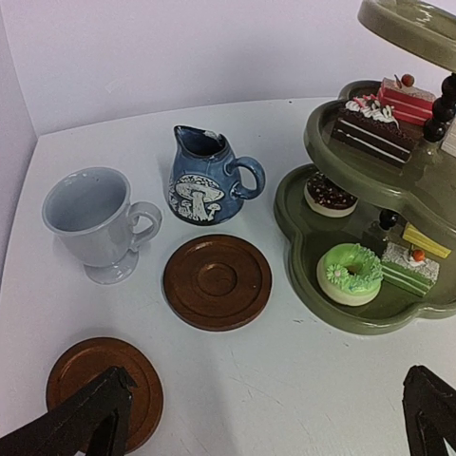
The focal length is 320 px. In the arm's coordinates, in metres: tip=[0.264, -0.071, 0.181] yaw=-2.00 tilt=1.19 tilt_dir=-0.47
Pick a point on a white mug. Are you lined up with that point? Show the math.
White mug: pixel (89, 211)
Going straight down, the gripper lands at: (244, 435)
Offset right in the image: about -0.171 m
Offset up in the image: about 0.184 m
Image right, in the arm's axes = (cos(yaw), sin(yaw)) = (cos(-2.00), sin(-2.00)) = (-0.416, -0.909)
Image up, in the arm's axes = (-sin(yaw), cos(yaw)) = (0.909, -0.416)
Move = offset right * image right + offset up * image up = -0.171 * (-0.416, -0.909) + 0.184 * (0.909, -0.416) = (0.238, 0.079) m
Target = tip + move = (0.264, -0.071) + (0.238, 0.079) = (0.502, 0.008) m
Length of the move = sqrt(0.238^2 + 0.079^2) = 0.251 m
Lined up (within 0.02 m)? 0.251 >= 0.02, so no
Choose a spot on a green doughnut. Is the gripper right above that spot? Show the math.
Green doughnut: pixel (349, 271)
Going straight down, the gripper lands at: (244, 435)
Offset right in the image: about 0.098 m
Offset up in the image: about 0.157 m
Image right, in the arm's axes = (cos(yaw), sin(yaw)) = (cos(-2.00), sin(-2.00)) = (-0.416, -0.909)
Image up, in the arm's axes = (-sin(yaw), cos(yaw)) = (0.909, -0.416)
Move = offset right * image right + offset up * image up = 0.098 * (-0.416, -0.909) + 0.157 * (0.909, -0.416) = (0.102, -0.154) m
Target = tip + move = (0.264, -0.071) + (0.102, -0.154) = (0.366, -0.225) m
Length of the move = sqrt(0.102^2 + (-0.154)^2) = 0.185 m
Lined up (within 0.02 m)? 0.185 >= 0.02, so no
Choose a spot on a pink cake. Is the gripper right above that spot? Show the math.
Pink cake: pixel (409, 102)
Going straight down, the gripper lands at: (244, 435)
Offset right in the image: about 0.150 m
Offset up in the image: about 0.277 m
Image right, in the arm's axes = (cos(yaw), sin(yaw)) = (cos(-2.00), sin(-2.00)) = (-0.416, -0.909)
Image up, in the arm's axes = (-sin(yaw), cos(yaw)) = (0.909, -0.416)
Move = offset right * image right + offset up * image up = 0.150 * (-0.416, -0.909) + 0.277 * (0.909, -0.416) = (0.189, -0.252) m
Target = tip + move = (0.264, -0.071) + (0.189, -0.252) = (0.453, -0.323) m
Length of the move = sqrt(0.189^2 + (-0.252)^2) = 0.315 m
Lined up (within 0.02 m)? 0.315 >= 0.02, so no
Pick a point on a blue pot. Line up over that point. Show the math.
Blue pot: pixel (207, 194)
Going straight down, the gripper lands at: (244, 435)
Offset right in the image: about -0.053 m
Offset up in the image: about 0.233 m
Image right, in the arm's axes = (cos(yaw), sin(yaw)) = (cos(-2.00), sin(-2.00)) = (-0.416, -0.909)
Image up, in the arm's axes = (-sin(yaw), cos(yaw)) = (0.909, -0.416)
Move = offset right * image right + offset up * image up = -0.053 * (-0.416, -0.909) + 0.233 * (0.909, -0.416) = (0.234, -0.049) m
Target = tip + move = (0.264, -0.071) + (0.234, -0.049) = (0.498, -0.120) m
Length of the move = sqrt(0.234^2 + (-0.049)^2) = 0.239 m
Lined up before moving (within 0.02 m)? 0.239 >= 0.02, so no
